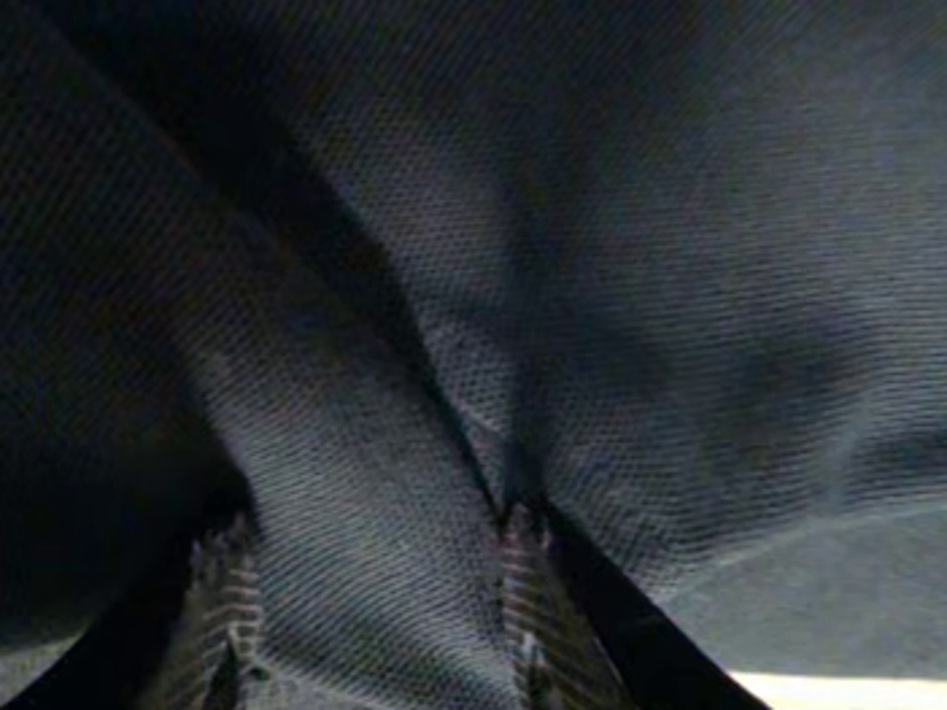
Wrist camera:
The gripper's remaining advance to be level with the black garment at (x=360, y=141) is 0.014 m.
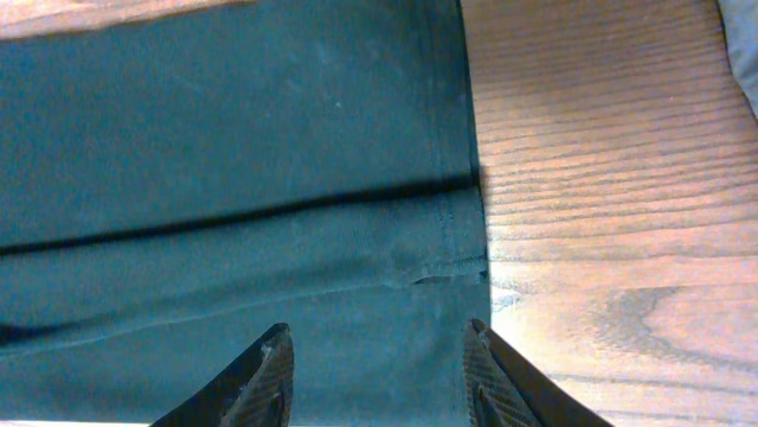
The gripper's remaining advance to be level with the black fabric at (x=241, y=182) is 0.129 m.
